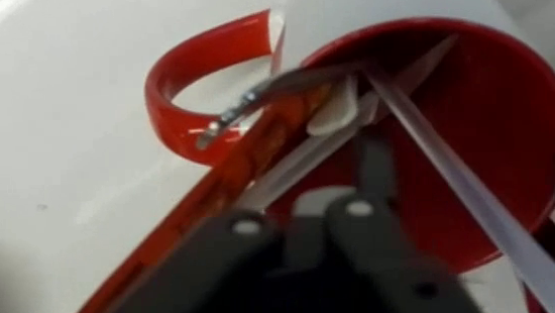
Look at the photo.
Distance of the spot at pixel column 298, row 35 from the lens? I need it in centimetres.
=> 20.9
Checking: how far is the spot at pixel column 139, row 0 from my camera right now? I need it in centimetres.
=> 29.5
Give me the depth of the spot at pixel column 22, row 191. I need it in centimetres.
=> 35.2
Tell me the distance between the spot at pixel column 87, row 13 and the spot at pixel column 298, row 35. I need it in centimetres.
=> 12.3
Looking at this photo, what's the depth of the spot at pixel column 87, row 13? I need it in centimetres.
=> 29.9
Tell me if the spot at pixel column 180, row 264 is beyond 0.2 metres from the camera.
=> No.
